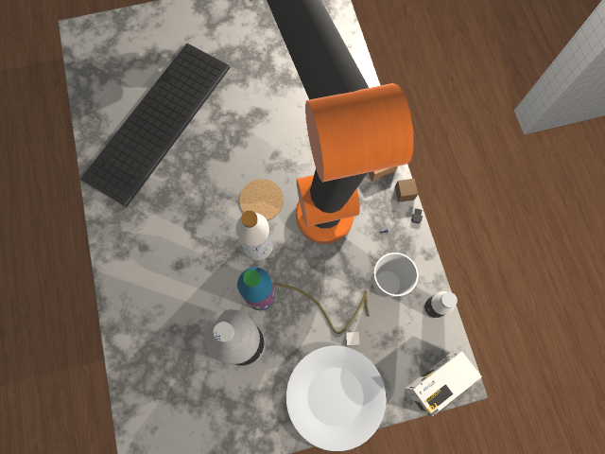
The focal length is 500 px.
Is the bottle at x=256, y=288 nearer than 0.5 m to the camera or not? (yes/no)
no
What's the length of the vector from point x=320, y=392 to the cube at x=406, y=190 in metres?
It comes to 0.477 m.
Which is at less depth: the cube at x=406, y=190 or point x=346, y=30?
The cube at x=406, y=190 is nearer the lens.
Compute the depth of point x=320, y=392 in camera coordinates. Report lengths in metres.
Roughly 1.025 m.
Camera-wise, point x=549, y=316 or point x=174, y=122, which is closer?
Point x=174, y=122, by the look of it.
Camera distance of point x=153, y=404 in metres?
Roughly 1.021 m.
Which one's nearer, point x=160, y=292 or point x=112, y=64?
Point x=160, y=292 is in front.
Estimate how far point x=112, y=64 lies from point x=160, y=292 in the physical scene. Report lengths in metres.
I get 0.603 m.
